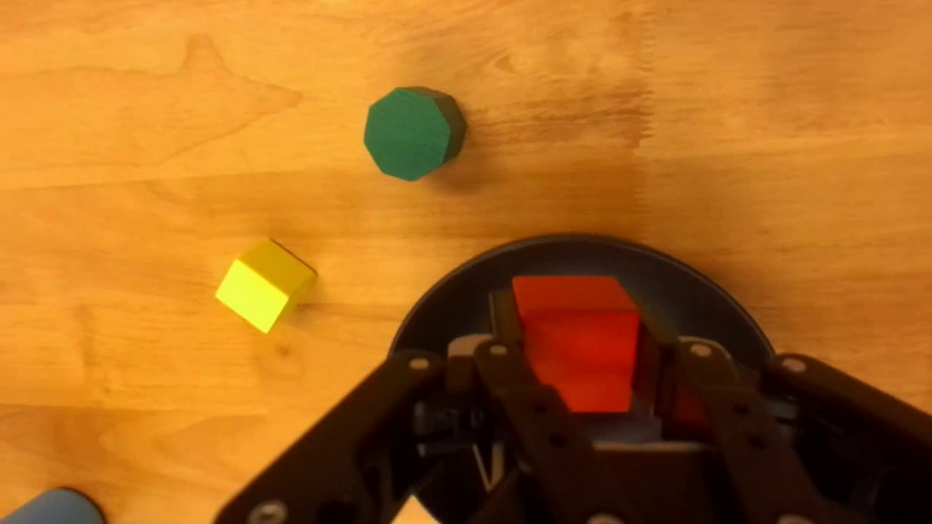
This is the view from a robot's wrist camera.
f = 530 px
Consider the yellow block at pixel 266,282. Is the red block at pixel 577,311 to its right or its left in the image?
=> right
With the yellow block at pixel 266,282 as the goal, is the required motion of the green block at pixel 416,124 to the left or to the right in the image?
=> left
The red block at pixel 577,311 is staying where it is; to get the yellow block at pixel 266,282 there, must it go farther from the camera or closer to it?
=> closer
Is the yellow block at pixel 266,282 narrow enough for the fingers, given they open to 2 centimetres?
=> Nope
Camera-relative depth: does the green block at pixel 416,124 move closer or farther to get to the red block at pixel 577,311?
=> closer
